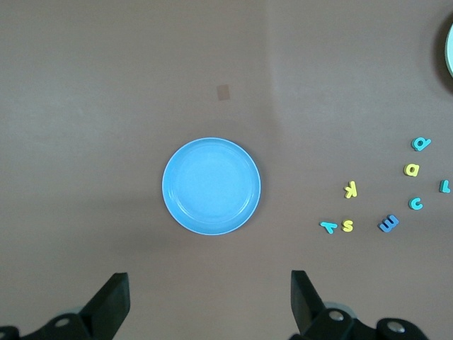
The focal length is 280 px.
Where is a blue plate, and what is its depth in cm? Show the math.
Pixel: (211, 186)
Endpoints: (161, 186), (260, 186)
Size in the image = 260 - 161 = 99 px
Real size ≈ 19.8 cm
Distance = focal length * real size / size in the image = 280 * 19.8 / 99 = 56.0 cm
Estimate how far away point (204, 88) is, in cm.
55.2
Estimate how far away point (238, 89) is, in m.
0.551
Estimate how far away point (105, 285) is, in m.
0.133
